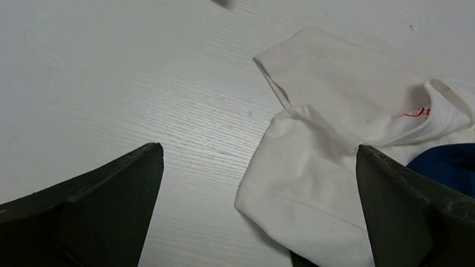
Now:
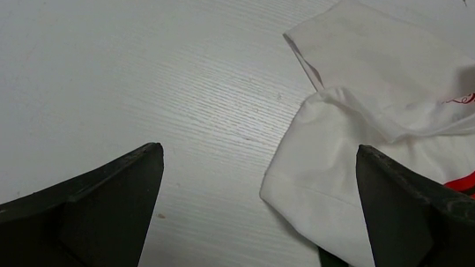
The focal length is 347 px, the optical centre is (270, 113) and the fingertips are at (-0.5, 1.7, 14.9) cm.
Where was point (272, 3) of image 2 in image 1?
[242, 30]
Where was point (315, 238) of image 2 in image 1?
[288, 243]
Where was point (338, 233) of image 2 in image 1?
[309, 237]
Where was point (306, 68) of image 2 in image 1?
[274, 88]
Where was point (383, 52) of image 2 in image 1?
[343, 73]
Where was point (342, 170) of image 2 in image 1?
[310, 179]
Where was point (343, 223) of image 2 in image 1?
[313, 228]
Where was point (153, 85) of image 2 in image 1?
[132, 105]
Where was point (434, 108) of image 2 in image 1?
[389, 122]
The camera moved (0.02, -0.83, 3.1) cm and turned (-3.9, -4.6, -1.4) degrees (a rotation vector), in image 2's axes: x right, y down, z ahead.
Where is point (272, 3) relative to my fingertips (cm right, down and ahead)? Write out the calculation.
Same point in image 1: (242, 30)
Lens distortion: small
With the camera's turn undone = (242, 30) rotated by (3.9, 4.6, 1.4) degrees = (272, 5)
Parallax in y = 5 - 3 = 2 px, too small to triangulate
Depth by eye ~ 35.3 cm
Right of the camera = (x - centre x) * depth / focal length = (272 - 270) * 35.3 / 347 = 0.2 cm
Down from the camera = (y - centre y) * depth / focal length = (3 - 113) * 35.3 / 347 = -11.2 cm
Offset = (right, down, depth) - fingertips = (0.2, -11.2, 35.3) - (-0.5, 1.7, 14.9) = (0.7, -12.9, 20.4) cm
Would closing now pinch that exact spot? no
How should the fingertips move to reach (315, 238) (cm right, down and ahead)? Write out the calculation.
Same point in image 1: (288, 243)
Lens distortion: small
With the camera's turn undone = (288, 243) rotated by (3.9, 4.6, 1.4) degrees = (313, 218)
Parallax in y = 218 - 238 = -20 px
Pixels from centre = 218 - 113 = 105 px
Depth = (focal length * move down - pixels from centre * move ahead) / parallax = (347 * (-0.83) - 105 * 3.1) / (-20) = (-288.01 - 325.5) / (-20) = -613.51 / (-20) = 30.7 cm
Right of the camera = (x - centre x) * depth / focal length = (315 - 270) * 30.7 / 347 = 4.0 cm
Down from the camera = (y - centre y) * depth / focal length = (238 - 113) * 30.7 / 347 = 11.1 cm
Offset = (right, down, depth) - fingertips = (4.0, 11.1, 30.7) - (-0.5, 1.7, 14.9) = (4.5, 9.4, 15.8) cm
Would closing now pinch that exact spot? no
